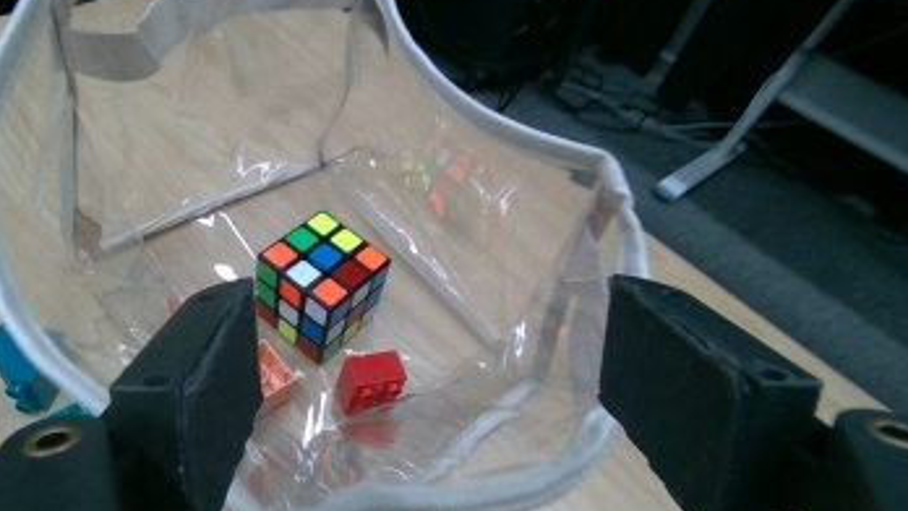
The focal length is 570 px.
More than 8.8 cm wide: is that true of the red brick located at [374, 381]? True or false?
false
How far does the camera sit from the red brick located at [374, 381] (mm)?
Somewhere near 308 mm.
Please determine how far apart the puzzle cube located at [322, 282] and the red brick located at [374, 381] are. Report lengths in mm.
Looks like 61 mm.
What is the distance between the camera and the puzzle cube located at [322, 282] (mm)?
313 mm or so.
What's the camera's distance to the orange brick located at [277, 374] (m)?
It's 0.317 m away.
